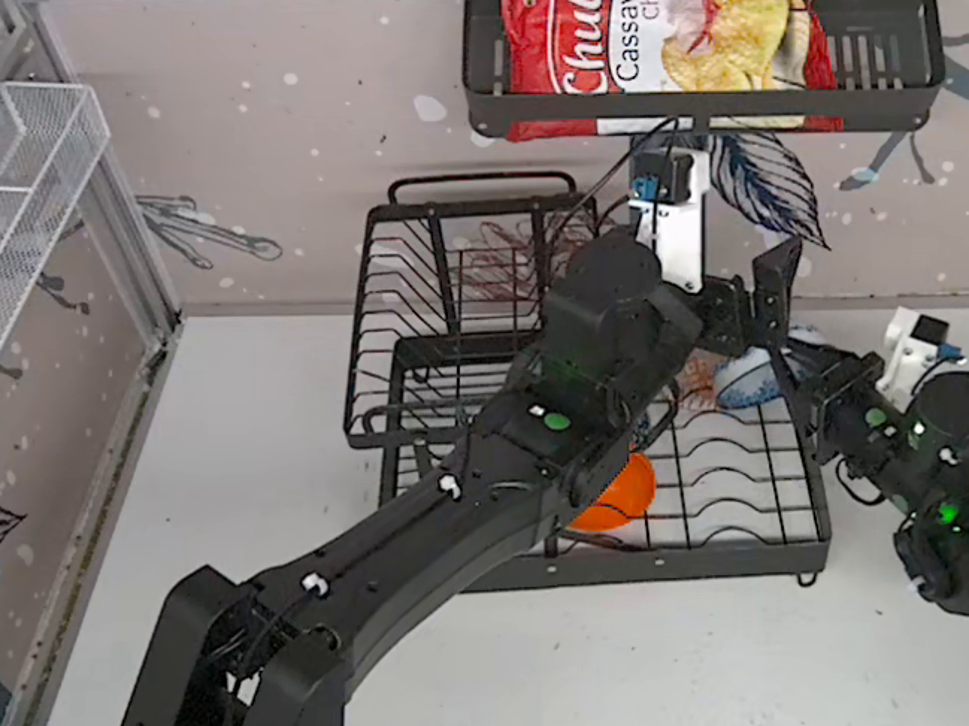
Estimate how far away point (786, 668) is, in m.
0.955
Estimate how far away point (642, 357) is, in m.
0.664
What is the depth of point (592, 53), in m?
0.913
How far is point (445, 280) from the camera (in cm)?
107.5
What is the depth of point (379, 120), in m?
1.121
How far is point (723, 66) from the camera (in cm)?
90.8
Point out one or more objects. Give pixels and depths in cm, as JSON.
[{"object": "red cassava chips bag", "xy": [593, 5], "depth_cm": 90.5}]
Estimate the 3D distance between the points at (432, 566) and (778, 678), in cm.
38.2
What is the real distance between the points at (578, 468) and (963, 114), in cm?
69.8
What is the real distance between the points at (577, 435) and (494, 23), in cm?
45.6
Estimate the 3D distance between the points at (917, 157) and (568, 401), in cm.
67.0
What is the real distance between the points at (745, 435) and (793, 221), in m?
0.280
